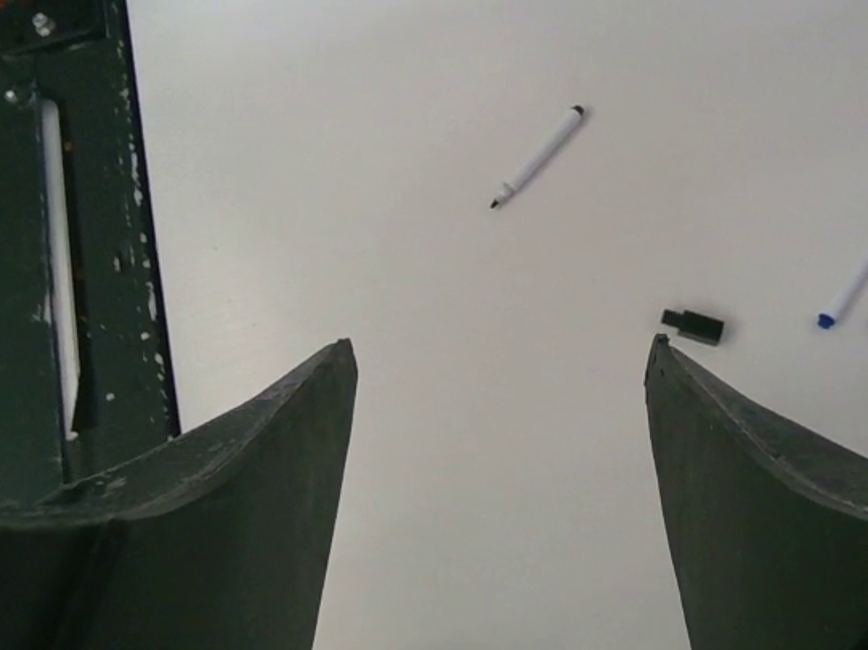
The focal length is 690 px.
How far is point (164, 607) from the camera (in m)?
0.065
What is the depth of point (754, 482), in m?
0.086
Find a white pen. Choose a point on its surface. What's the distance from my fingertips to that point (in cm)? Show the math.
Where the fingertips would meet: pixel (500, 361), depth ≈ 14.9 cm
White pen: pixel (575, 113), depth ≈ 43.9 cm
Forward = object depth - fingertip depth = 43.9 - 14.9 = 29.0 cm
Right of the fingertips ≈ 4.4 cm
Down from the fingertips ≈ -12.4 cm
Total distance = sqrt(forward^2 + right^2 + down^2) = sqrt(29.0^2 + 4.4^2 + (-12.4)^2) = 31.8 cm
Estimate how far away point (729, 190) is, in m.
0.421
